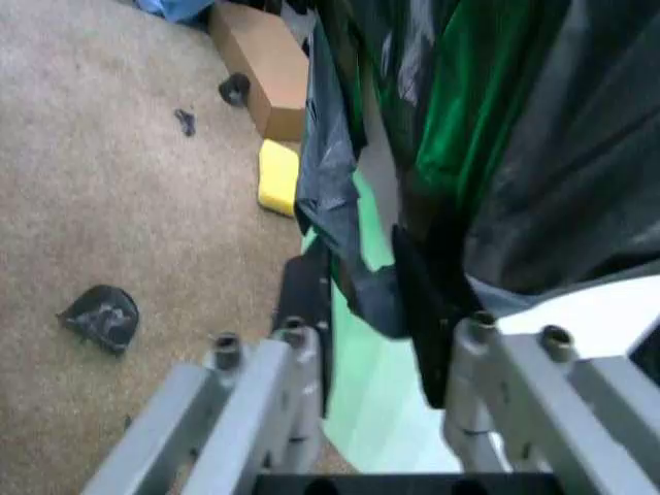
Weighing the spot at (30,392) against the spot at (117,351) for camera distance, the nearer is the spot at (30,392).
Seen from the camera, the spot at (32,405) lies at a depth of 27.4 centimeters.
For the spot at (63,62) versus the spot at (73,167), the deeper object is the spot at (63,62).
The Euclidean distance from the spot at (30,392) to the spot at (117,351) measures 6.5 centimeters.
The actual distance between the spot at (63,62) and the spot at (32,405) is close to 39.1 centimeters.
